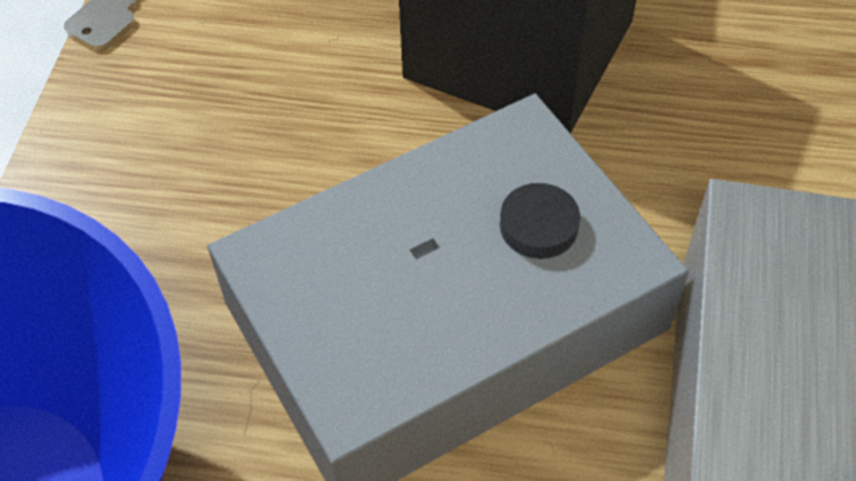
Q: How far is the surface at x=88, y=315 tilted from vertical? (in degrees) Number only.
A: 25
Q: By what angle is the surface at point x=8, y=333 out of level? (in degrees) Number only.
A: 62
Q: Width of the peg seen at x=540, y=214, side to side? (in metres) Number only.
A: 0.023
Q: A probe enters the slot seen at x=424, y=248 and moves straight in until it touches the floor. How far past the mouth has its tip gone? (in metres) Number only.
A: 0.005
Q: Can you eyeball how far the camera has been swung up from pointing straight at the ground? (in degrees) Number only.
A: 35
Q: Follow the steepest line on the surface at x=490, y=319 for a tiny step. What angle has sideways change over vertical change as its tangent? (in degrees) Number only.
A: 90
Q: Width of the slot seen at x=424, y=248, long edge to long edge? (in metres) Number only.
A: 0.004
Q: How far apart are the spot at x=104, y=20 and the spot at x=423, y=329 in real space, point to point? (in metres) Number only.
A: 0.199
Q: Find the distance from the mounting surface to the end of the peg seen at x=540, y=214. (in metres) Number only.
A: 0.006
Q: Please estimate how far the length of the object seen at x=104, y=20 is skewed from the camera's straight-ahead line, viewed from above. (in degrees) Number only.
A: 36
